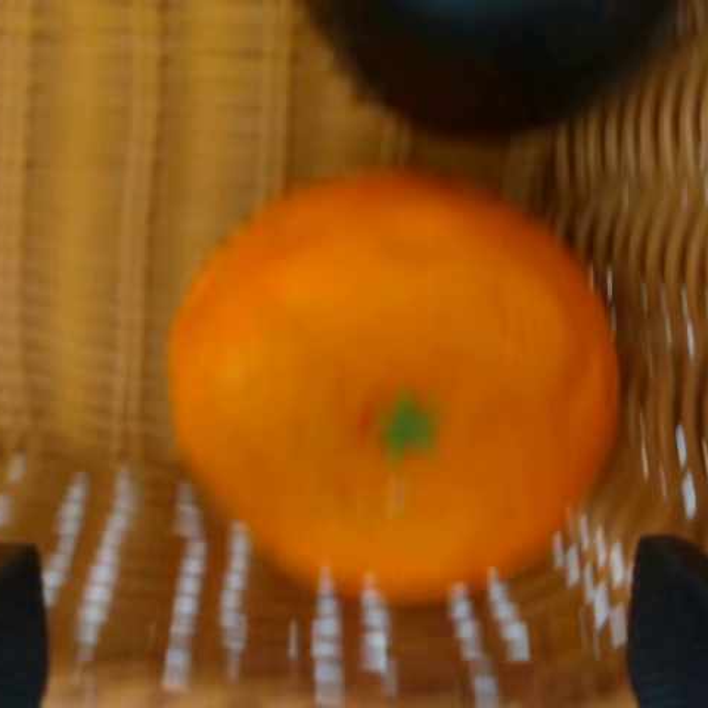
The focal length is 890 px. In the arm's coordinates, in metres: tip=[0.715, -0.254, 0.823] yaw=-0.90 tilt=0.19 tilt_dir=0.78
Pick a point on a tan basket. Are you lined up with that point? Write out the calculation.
Tan basket: at (39, 95)
Spot straight below the gripper: (334, 421)
Error right in the picture ≈ -0.063 m
Error up in the picture ≈ 0.072 m
Picture right, in the arm's axes = (cos(yaw), sin(yaw)) = (cos(-0.90), sin(-0.90)) = (0.622, -0.783)
Picture up, in the arm's axes = (-sin(yaw), cos(yaw)) = (0.783, 0.622)
Move = error right × picture right + error up × picture up = -0.063 × (0.622, -0.783) + 0.072 × (0.783, 0.622) = (0.017, 0.094) m
Goal = tip + move = (0.715, -0.254) + (0.017, 0.094) = (0.732, -0.160) m
Length of the move = √(0.017² + 0.094²) = 0.096 m
Lined up (within 0.02 m)? 0.096 ≥ 0.02, so no
